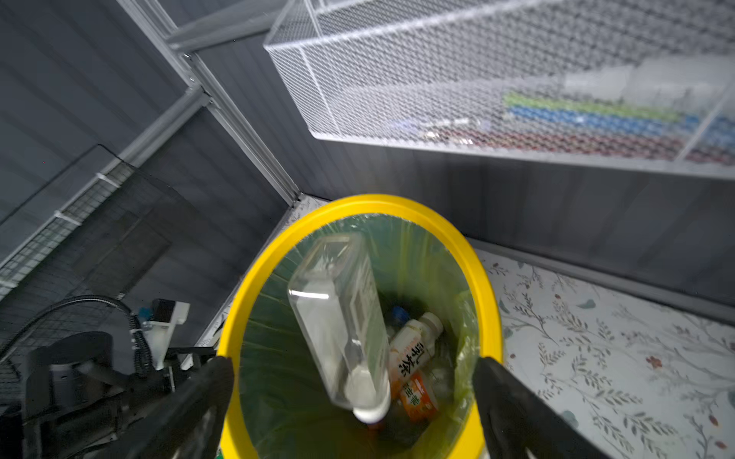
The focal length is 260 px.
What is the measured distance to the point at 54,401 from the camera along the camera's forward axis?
10.92 inches

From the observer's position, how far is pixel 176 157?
603mm

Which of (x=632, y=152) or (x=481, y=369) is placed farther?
(x=632, y=152)

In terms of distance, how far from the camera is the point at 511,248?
52.9 cm

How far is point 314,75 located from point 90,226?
0.565m

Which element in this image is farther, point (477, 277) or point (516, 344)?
point (516, 344)

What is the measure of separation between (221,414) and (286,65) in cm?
27.3

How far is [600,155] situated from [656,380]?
1.254 feet

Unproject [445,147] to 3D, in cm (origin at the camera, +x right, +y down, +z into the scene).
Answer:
(8.3, -6.6, 23.3)

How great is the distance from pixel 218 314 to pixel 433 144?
0.790 meters

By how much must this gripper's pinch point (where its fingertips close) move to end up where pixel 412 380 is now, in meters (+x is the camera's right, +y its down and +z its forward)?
(0.070, 0.120, 0.207)

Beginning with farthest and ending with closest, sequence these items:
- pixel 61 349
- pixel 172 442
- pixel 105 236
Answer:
1. pixel 105 236
2. pixel 61 349
3. pixel 172 442

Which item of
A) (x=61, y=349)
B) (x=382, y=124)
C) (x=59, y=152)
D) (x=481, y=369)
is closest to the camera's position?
(x=481, y=369)

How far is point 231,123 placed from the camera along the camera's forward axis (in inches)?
26.21

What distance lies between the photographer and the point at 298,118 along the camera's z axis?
55.6cm

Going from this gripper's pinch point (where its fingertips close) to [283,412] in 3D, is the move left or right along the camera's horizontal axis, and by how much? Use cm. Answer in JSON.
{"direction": "left", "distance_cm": 7.4}

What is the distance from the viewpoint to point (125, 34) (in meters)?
0.491

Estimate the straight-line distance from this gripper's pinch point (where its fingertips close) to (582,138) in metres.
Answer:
0.213

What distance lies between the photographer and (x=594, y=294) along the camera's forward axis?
0.420 metres

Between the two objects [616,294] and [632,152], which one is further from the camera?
[616,294]

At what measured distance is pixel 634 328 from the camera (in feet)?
1.254

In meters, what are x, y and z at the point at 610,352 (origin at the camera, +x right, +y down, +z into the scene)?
(0.378, 0.176, 0.378)

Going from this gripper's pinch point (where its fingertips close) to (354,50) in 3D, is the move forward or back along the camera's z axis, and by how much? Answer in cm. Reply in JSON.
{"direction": "forward", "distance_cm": 11.8}

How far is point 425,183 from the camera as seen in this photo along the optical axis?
515mm

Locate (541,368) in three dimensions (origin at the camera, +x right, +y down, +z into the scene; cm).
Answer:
(29.0, 20.9, 39.8)

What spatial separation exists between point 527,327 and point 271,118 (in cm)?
65.3

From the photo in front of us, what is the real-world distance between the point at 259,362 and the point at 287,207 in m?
0.654
